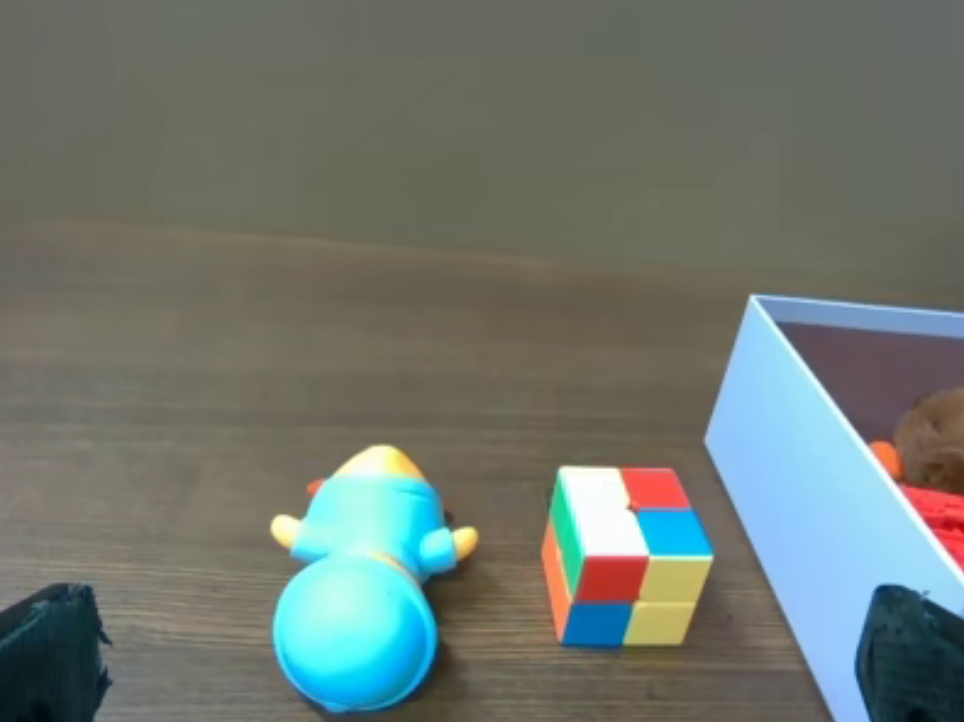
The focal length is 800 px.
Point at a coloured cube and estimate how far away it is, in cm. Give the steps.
Position in the image: (628, 554)
Endpoints: (627, 469), (627, 645)
Apparent span = 645 - 469 = 176 px
Real span ≈ 6.7 cm
Depth = focal length * real span / apparent span = 800 * 6.7 / 176 = 30.5 cm
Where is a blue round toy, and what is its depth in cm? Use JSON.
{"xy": [357, 613], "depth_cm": 24.9}
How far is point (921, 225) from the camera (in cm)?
64.0
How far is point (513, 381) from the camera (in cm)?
46.5
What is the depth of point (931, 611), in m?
0.083
